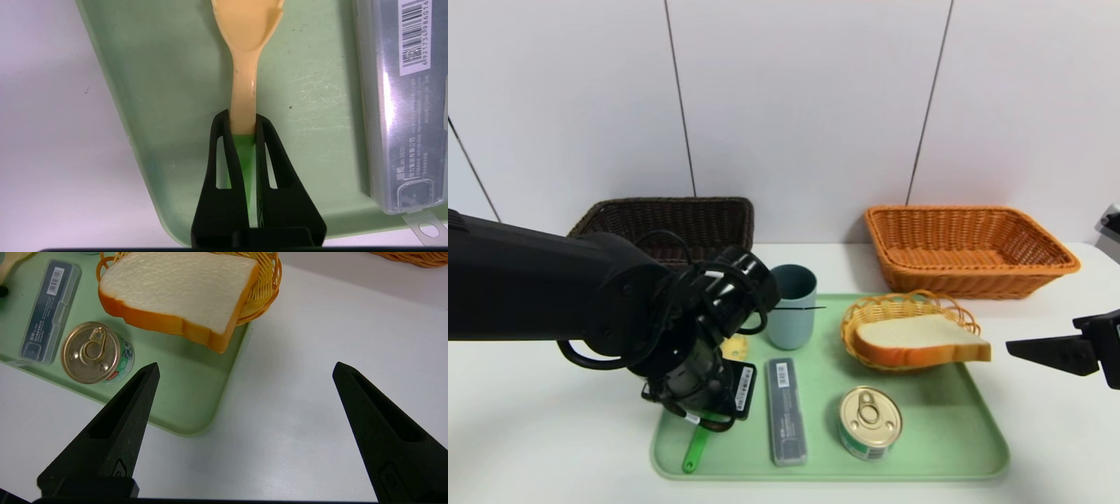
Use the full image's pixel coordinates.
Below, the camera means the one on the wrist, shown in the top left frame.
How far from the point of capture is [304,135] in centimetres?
13.0

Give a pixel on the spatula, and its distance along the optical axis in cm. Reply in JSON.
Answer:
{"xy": [244, 84], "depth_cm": 13.1}

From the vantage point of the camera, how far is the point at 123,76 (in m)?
0.120

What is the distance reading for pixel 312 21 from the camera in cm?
10.9

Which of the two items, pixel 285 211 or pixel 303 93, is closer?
pixel 285 211

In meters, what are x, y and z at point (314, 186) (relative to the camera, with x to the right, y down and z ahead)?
(0.057, 0.038, 0.143)

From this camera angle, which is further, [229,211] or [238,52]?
[238,52]

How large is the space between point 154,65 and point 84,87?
0.044m

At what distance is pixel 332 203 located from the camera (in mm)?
147

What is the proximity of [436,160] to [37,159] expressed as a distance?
0.231 metres

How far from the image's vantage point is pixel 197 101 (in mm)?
124

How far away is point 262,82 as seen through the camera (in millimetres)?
120

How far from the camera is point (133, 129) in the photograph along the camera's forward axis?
0.426 ft

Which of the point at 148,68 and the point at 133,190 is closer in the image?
the point at 148,68

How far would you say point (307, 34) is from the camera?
0.111 m

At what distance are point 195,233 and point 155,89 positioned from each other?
76 mm

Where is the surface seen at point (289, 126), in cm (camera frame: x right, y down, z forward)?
(3.7, -0.1, 12.8)

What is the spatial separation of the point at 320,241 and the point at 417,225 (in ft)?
0.288
